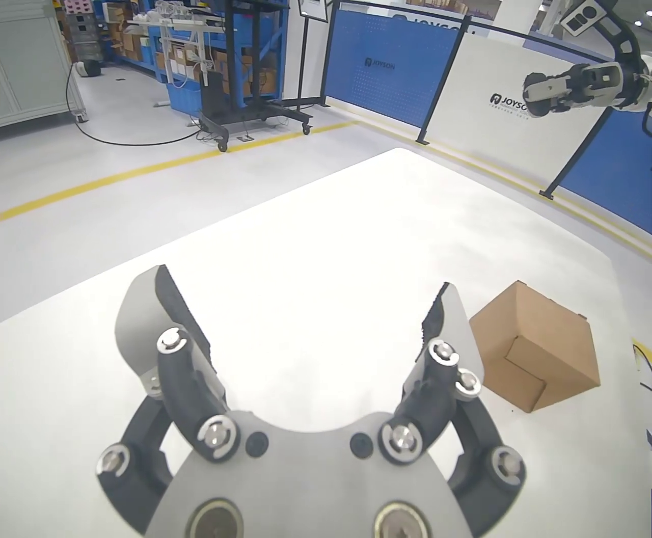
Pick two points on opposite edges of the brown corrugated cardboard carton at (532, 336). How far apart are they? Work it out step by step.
Actual size: about 12.2 cm
Endpoints: (520, 281), (548, 405)
Apparent size = sqrt((548 - 520)^2 + (405 - 281)^2) = 127 px
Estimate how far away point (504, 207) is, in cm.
56.0
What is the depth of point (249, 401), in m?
0.200
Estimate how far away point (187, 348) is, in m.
0.072
